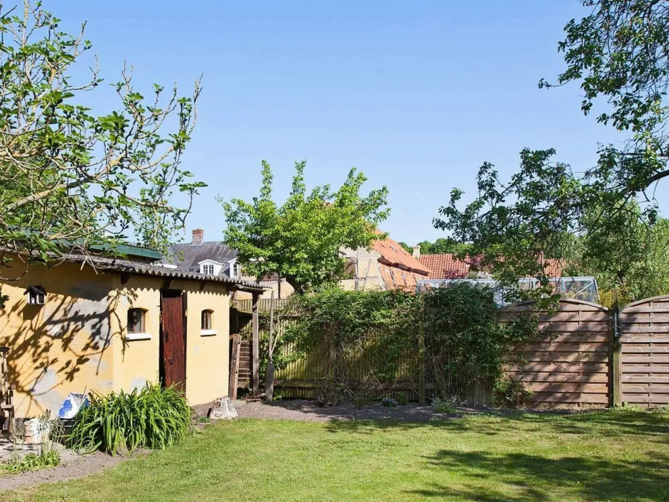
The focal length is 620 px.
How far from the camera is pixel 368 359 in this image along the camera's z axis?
561 inches

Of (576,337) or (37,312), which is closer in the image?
(37,312)

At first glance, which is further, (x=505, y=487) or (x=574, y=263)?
(x=574, y=263)

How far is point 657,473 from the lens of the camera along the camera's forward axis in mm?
7956

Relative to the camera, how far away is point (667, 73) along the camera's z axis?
1175cm

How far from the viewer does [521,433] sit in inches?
422

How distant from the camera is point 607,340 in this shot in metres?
13.5

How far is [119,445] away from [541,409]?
361 inches

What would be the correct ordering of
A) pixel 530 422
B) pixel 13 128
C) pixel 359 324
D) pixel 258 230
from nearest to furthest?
pixel 13 128 → pixel 530 422 → pixel 359 324 → pixel 258 230

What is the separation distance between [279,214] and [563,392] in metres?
12.9

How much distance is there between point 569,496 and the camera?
6832 mm

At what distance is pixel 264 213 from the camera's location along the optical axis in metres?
23.2

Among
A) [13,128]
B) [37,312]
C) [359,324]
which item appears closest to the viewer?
[13,128]

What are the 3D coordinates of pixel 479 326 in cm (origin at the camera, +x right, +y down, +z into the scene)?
(311, 166, 1373)

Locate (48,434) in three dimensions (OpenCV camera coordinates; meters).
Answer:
(-4.09, 2.62, 8.38)

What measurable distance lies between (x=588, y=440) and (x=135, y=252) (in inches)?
381

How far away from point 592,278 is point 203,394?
17.8 metres

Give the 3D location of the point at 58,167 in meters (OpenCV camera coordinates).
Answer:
(-2.78, -0.84, 6.05)

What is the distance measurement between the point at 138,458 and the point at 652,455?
7.11 metres

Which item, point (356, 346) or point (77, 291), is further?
point (356, 346)

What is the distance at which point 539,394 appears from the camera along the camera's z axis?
1373 centimetres

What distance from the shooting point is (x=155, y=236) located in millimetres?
8522

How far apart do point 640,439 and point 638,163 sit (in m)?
4.80
